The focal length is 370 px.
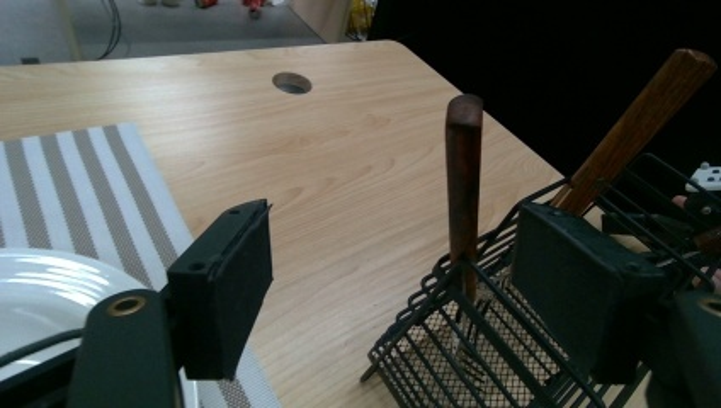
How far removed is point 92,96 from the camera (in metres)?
0.357

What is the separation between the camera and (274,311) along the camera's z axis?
0.852 ft

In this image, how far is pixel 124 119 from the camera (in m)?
0.346

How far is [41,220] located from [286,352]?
0.198m

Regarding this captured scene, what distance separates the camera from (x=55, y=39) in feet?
4.732

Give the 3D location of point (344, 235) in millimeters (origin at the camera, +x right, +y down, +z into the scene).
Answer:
(-13, 28, 321)

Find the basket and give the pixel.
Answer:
[442, 339]

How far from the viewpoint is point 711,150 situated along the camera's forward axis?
2.938 feet

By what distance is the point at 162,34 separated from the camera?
5.449ft

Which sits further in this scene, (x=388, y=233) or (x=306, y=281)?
(x=388, y=233)

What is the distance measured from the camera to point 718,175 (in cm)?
30.5

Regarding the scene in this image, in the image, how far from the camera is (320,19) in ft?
6.646

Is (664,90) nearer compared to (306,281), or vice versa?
(664,90)

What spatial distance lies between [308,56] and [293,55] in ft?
0.072

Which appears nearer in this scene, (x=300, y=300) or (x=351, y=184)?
(x=300, y=300)

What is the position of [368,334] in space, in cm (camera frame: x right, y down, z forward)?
(0.7, 9.5, 26.7)

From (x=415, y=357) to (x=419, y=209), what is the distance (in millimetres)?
150

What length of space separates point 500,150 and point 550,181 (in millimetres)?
72
